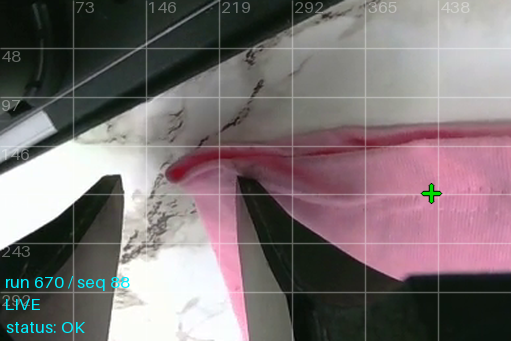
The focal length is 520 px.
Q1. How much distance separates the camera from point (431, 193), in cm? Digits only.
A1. 12.7

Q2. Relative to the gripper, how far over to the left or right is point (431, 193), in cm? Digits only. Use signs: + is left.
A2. -6.4

